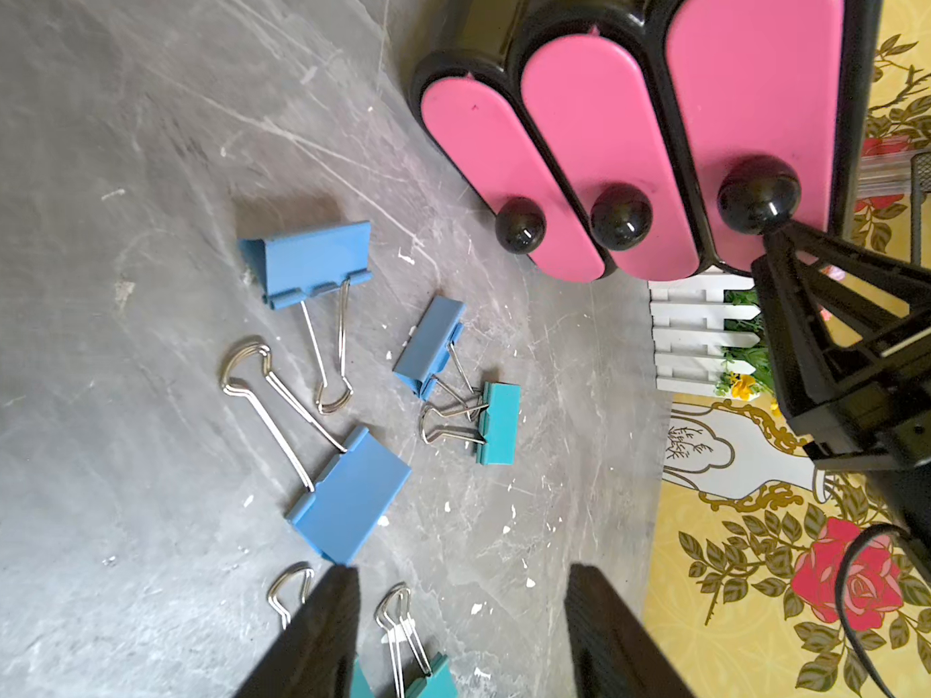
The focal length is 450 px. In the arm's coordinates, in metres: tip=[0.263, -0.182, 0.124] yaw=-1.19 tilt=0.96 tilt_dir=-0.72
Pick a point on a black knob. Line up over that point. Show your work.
Black knob: at (759, 192)
Going straight down, the gripper lands at: (207, 463)
Error right in the picture ~ 0.161 m
Error up in the picture ~ 0.099 m
Picture right, in the arm's axes = (cos(yaw), sin(yaw)) = (cos(-1.19), sin(-1.19)) = (0.372, -0.928)
Picture up, in the arm's axes = (-sin(yaw), cos(yaw)) = (0.928, 0.372)
Move = error right * picture right + error up * picture up = 0.161 * (0.372, -0.928) + 0.099 * (0.928, 0.372) = (0.152, -0.113) m
Goal = tip + move = (0.263, -0.182) + (0.152, -0.113) = (0.415, -0.295) m
Distance to move = sqrt(0.152**2 + (-0.113)**2) = 0.189 m
Already lined up (within 0.02 m)? 0.189 >= 0.02, so no
